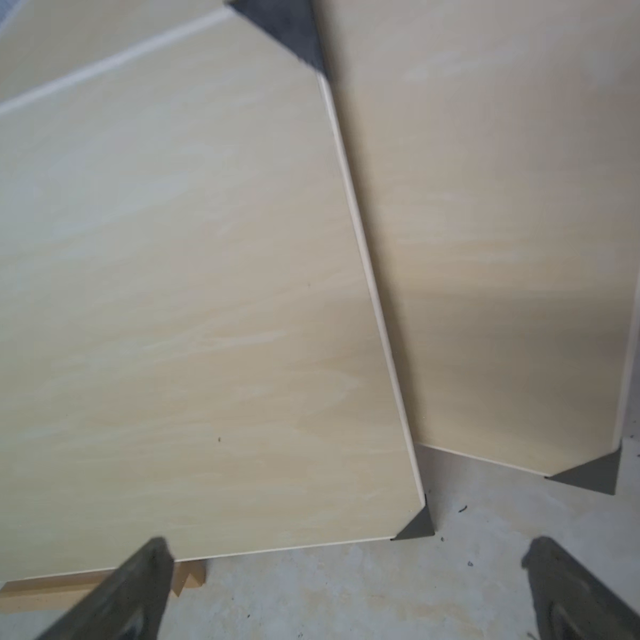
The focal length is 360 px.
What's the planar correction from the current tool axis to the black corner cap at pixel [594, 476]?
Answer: 0.125m to the right, 0.055m down
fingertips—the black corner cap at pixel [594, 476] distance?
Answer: roughly 0.155m
